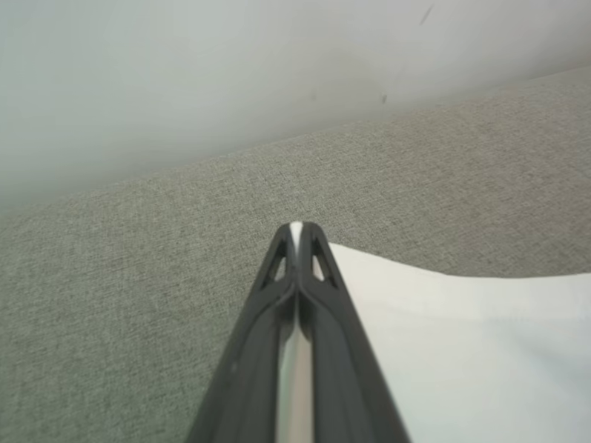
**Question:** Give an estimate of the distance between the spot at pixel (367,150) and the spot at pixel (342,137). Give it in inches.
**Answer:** 0.7 inches.

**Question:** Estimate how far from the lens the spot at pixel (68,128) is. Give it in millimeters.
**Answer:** 273 millimeters.

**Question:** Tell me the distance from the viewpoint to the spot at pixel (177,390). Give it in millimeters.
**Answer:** 107 millimeters.

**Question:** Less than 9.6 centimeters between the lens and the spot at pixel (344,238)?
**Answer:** Nope.

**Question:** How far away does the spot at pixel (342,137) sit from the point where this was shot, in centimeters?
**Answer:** 20.4 centimeters.

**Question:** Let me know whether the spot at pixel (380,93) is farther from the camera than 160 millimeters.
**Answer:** Yep.

